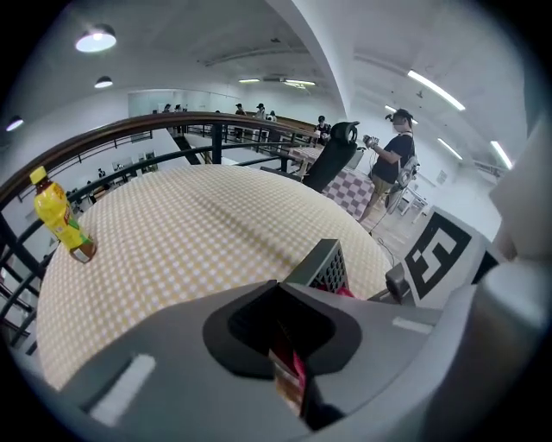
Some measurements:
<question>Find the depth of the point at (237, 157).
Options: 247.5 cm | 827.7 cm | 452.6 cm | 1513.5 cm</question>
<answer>452.6 cm</answer>
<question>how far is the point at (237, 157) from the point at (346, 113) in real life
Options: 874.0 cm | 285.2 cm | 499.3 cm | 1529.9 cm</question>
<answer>499.3 cm</answer>
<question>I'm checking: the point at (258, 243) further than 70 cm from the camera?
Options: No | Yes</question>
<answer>No</answer>
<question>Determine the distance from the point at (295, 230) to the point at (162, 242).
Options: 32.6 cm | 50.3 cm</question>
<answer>32.6 cm</answer>
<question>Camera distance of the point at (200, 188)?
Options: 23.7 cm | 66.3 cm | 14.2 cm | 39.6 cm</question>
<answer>39.6 cm</answer>
